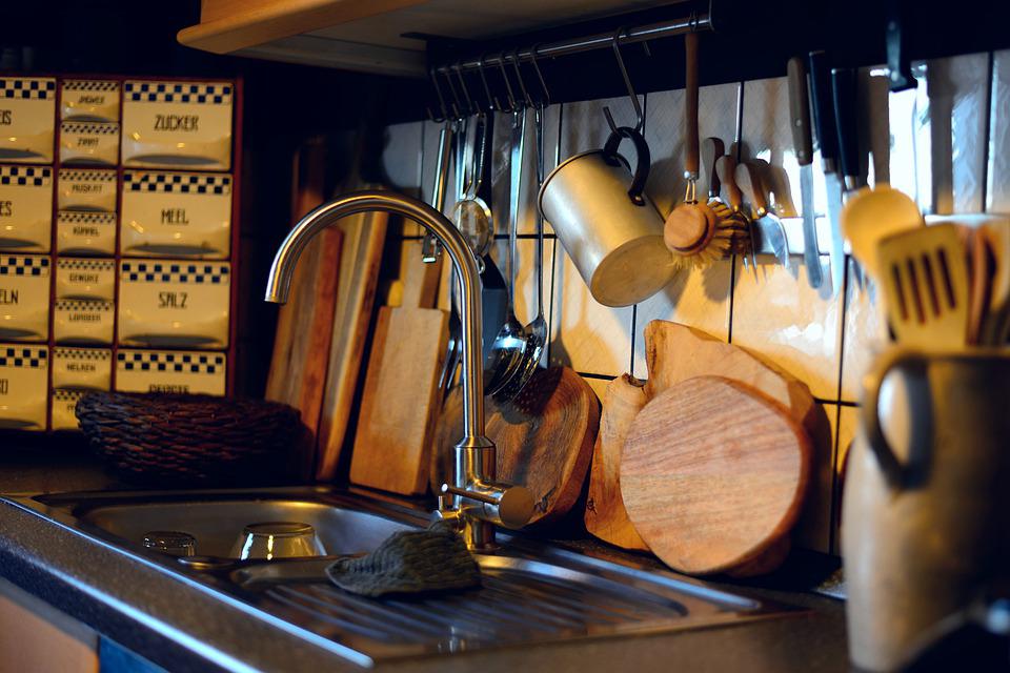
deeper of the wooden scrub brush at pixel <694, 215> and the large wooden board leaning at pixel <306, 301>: large wooden board leaning
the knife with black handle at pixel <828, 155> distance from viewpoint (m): 1.71
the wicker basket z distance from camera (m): 2.14
